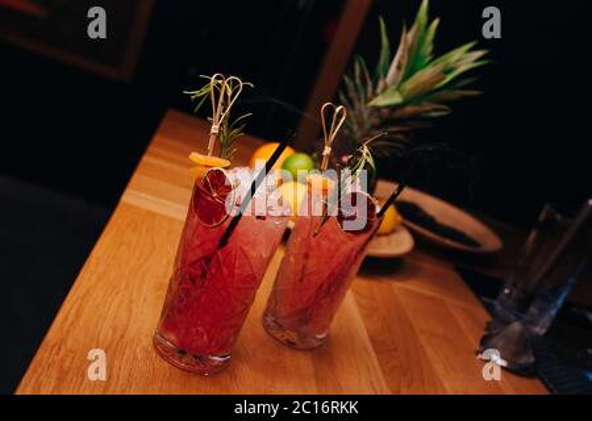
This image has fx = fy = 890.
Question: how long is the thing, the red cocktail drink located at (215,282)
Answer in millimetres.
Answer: about 149 mm

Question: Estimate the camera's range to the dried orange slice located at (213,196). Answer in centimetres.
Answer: about 61.4 cm

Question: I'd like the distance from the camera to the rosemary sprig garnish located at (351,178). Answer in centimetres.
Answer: about 64.3 cm

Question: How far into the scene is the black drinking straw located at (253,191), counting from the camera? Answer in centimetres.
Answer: about 58.1 cm

